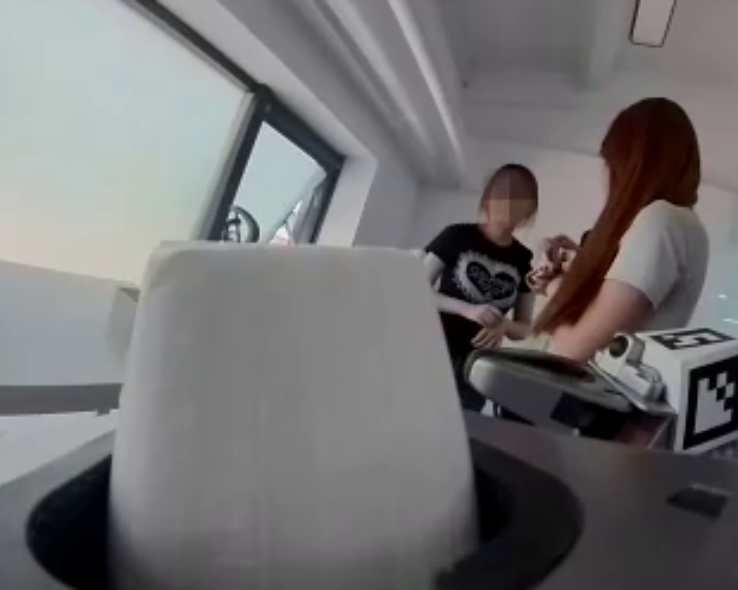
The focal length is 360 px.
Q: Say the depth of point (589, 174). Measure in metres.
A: Estimated at 2.588 m.
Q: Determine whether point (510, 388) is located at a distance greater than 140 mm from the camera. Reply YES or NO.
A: YES
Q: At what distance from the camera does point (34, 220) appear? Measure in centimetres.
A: Somewhere near 86.7 cm.
